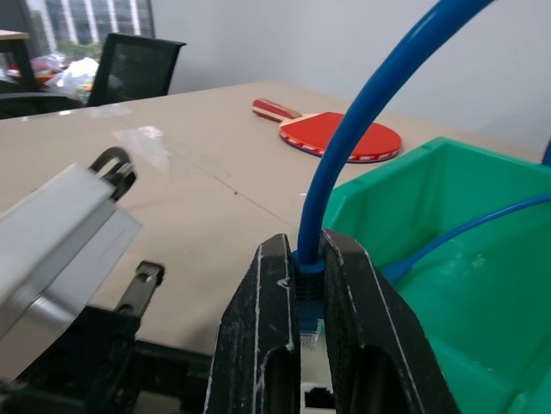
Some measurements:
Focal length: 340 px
Prompt: camera to the spot at pixel 344,263 distance pls
Use cm. Round it.
Response: roughly 7 centimetres

Prompt: The spot at pixel 297,351 to the spot at pixel 126,180, how far, in cm? Round it.
Response: roughly 12 centimetres

Prompt: I want to know how far the spot at pixel 338,393 is from the camera. Use cm. Round it.
Response: roughly 7 centimetres

Prompt: the spot at pixel 89,209 vs the spot at pixel 297,351, which is further away
Response: the spot at pixel 89,209

